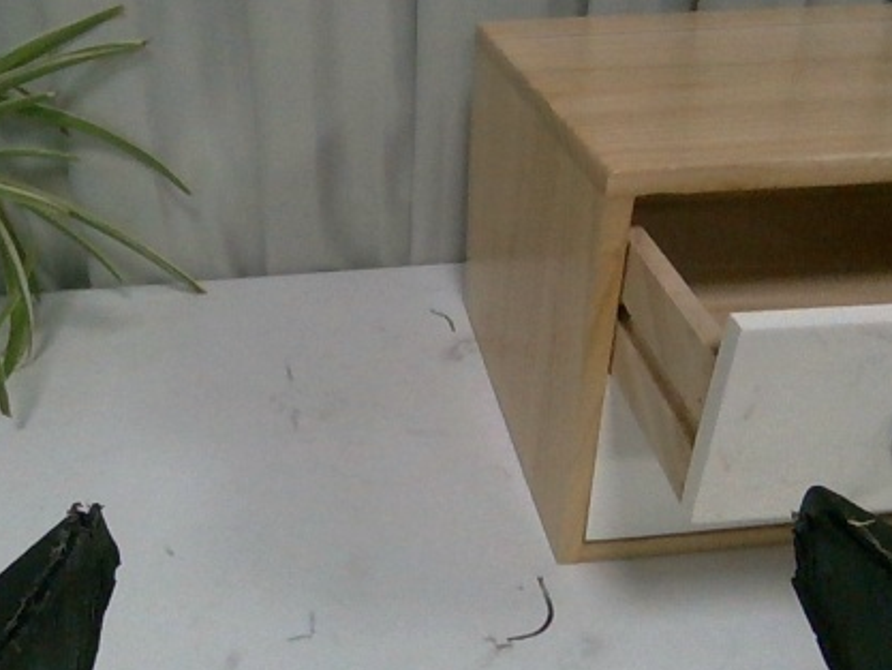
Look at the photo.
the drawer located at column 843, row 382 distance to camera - 25.8 cm.
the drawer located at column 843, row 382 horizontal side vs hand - Right.
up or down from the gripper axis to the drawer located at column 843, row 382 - Down.
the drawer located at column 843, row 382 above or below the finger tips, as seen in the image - Above.
